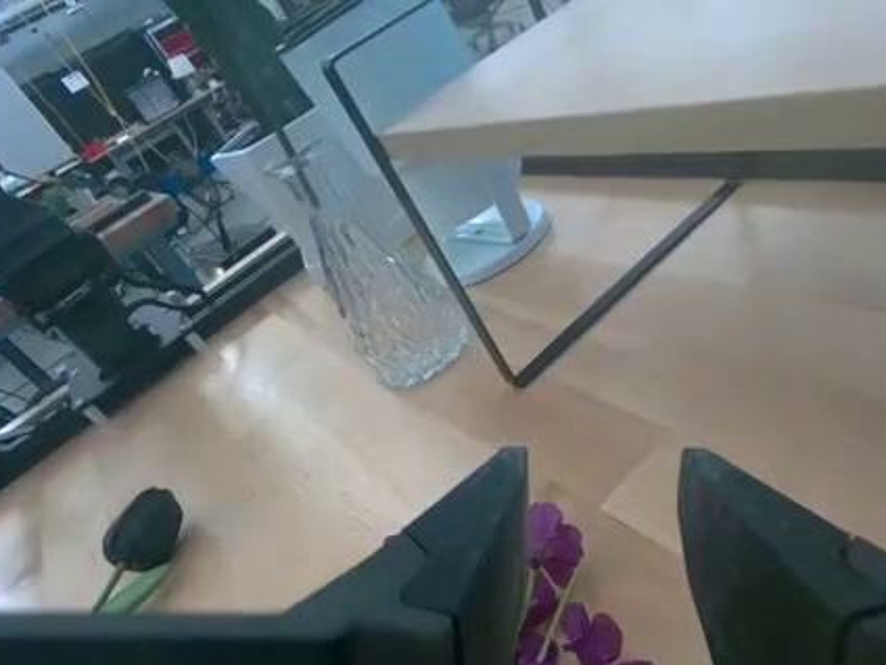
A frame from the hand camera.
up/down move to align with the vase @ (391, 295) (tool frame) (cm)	down 4
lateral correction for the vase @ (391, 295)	left
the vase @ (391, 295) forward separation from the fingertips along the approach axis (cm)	30
